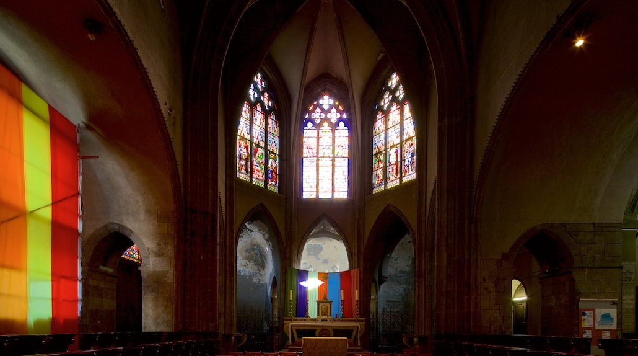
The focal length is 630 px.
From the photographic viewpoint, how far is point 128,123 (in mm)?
13764

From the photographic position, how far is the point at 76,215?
1313 centimetres

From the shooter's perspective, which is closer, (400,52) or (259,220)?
(400,52)

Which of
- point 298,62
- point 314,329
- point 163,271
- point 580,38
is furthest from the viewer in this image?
point 298,62

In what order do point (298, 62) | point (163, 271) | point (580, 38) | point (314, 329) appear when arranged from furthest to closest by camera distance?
point (298, 62)
point (314, 329)
point (163, 271)
point (580, 38)

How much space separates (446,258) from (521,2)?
655cm

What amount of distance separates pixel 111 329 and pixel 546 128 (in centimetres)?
1172

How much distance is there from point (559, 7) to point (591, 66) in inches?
74.7

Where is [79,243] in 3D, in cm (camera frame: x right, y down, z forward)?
(-502, 137, 1329)

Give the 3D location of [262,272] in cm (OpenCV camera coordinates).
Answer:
(-246, 415, 2780)

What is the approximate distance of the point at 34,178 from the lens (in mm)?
11516

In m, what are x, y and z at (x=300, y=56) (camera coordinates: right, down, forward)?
(-0.79, -5.07, 26.39)

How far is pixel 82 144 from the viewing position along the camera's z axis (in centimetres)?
1439

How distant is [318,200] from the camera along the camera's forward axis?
27548 mm

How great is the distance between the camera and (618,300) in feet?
48.4

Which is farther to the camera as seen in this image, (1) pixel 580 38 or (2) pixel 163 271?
(2) pixel 163 271

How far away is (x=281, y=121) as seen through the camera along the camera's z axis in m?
27.9

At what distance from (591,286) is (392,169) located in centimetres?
1178

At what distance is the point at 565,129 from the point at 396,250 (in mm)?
15264

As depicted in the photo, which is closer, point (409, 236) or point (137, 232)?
point (137, 232)

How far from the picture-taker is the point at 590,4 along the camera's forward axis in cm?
993

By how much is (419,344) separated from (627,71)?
1108cm

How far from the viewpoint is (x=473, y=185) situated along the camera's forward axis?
16031 mm
